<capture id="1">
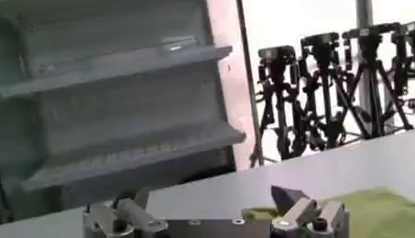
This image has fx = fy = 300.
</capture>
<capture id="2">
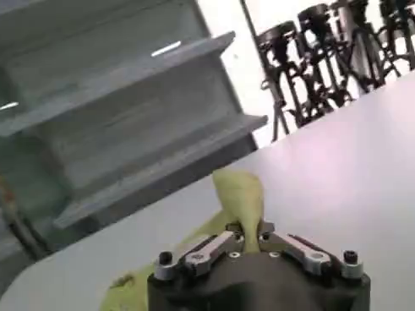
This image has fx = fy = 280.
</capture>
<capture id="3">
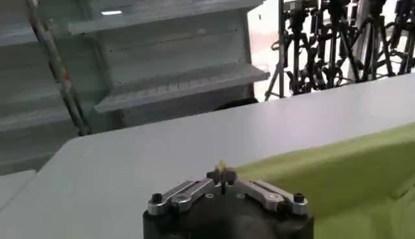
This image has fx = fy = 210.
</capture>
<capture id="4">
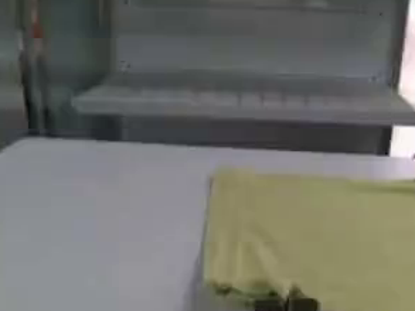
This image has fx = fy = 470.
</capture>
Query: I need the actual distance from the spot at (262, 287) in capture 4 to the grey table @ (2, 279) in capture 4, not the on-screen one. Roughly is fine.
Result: 0.2 m.
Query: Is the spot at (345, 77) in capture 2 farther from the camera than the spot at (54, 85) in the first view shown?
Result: Yes.
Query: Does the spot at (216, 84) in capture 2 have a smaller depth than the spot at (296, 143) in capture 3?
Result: No.
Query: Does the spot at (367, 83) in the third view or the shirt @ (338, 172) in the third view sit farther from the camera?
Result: The spot at (367, 83) in the third view.
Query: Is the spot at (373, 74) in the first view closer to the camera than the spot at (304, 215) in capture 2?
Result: No.
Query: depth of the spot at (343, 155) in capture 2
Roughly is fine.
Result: 0.4 m.
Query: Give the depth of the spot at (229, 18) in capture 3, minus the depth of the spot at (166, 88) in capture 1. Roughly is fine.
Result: -0.2 m.
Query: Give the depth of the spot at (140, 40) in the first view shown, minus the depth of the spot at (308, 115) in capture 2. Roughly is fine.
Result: 0.2 m.
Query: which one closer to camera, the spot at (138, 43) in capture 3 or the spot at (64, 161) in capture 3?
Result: The spot at (64, 161) in capture 3.
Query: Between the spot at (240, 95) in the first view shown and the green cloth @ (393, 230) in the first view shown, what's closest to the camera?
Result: The green cloth @ (393, 230) in the first view shown.
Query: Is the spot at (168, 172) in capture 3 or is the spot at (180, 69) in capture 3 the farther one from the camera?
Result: The spot at (180, 69) in capture 3.
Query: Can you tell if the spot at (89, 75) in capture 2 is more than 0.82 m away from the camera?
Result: Yes.
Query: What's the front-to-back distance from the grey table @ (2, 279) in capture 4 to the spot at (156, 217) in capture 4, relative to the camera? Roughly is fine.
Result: 0.1 m.
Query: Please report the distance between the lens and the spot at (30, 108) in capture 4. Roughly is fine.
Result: 1.1 m.
